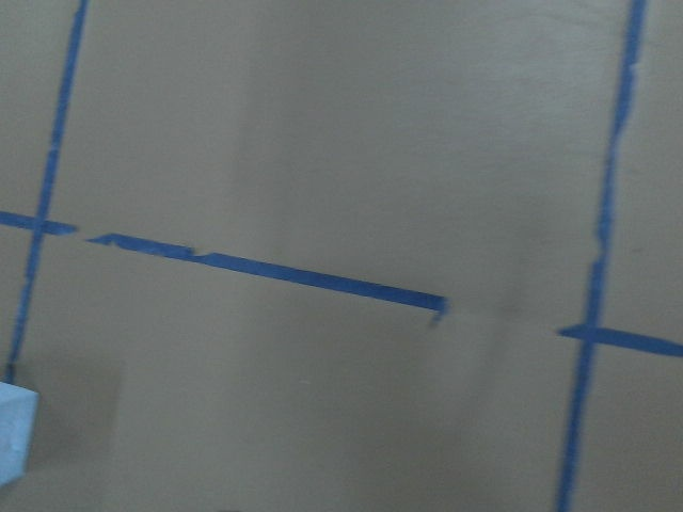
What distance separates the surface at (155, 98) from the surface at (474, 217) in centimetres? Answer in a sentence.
The actual distance between the surface at (155, 98) and the surface at (474, 217) is close to 25.0 cm.
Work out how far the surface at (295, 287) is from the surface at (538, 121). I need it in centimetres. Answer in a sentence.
Between the surface at (295, 287) and the surface at (538, 121), the distance is 19.9 cm.
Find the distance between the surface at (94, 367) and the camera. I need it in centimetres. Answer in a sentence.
The distance between the camera and the surface at (94, 367) comes out to 36.5 cm.
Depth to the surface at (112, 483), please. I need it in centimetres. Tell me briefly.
The camera depth at the surface at (112, 483) is 35.6 cm.
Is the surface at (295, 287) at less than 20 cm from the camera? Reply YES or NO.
NO.
